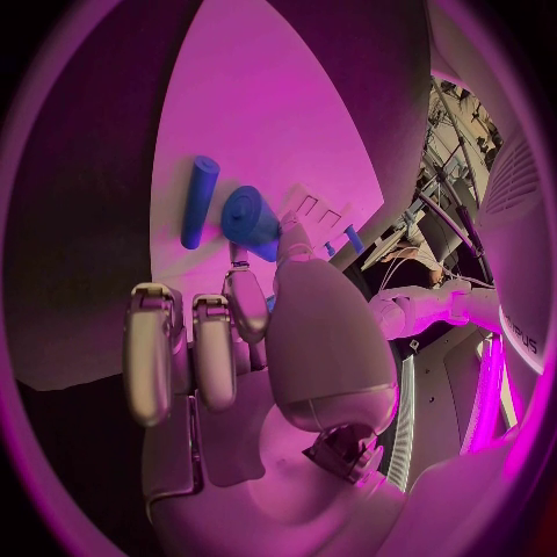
| the spot at pixel (218, 202) camera depth | 10.2 cm |
| dist the blue cylinder at (200, 201) to the spot at pixel (145, 210) | 3.7 cm |
| the spot at pixel (136, 225) depth (from camera) | 7.7 cm |
| distance the spot at pixel (185, 154) to the spot at pixel (192, 247) | 5.4 cm |
